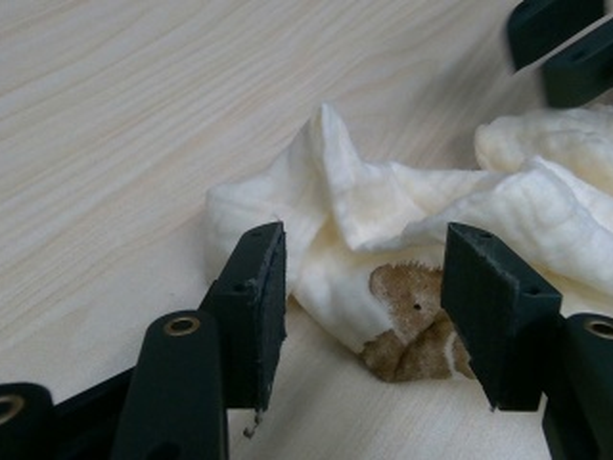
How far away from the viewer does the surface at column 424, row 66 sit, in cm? 22.6
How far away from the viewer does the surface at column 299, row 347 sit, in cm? 14.7
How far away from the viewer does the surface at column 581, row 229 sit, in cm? 11.5
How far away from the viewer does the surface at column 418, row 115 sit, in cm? 20.7
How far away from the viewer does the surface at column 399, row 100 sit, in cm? 21.2
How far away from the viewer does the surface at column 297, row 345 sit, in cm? 14.7
